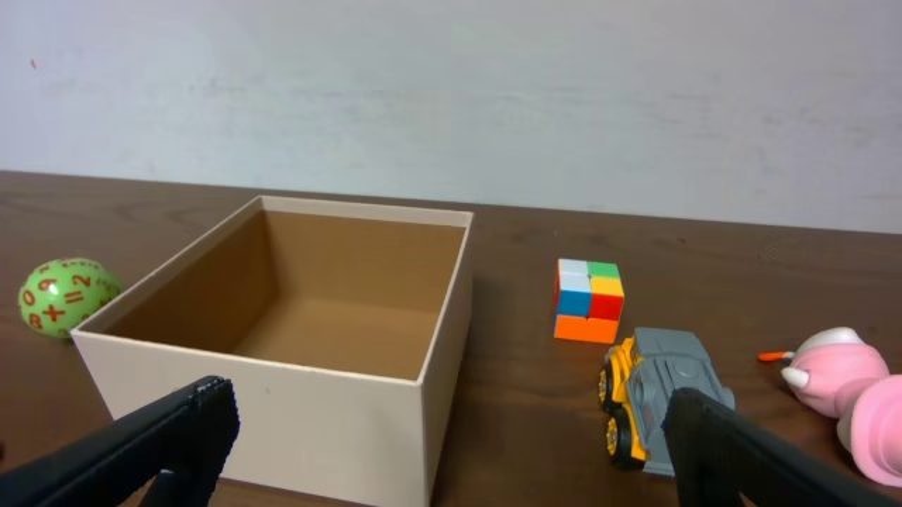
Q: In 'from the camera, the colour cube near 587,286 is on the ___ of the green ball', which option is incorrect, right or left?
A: left
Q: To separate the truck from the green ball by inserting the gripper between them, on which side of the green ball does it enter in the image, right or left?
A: right
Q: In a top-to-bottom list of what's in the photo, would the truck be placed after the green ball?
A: yes
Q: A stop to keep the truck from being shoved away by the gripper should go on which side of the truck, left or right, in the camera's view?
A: right
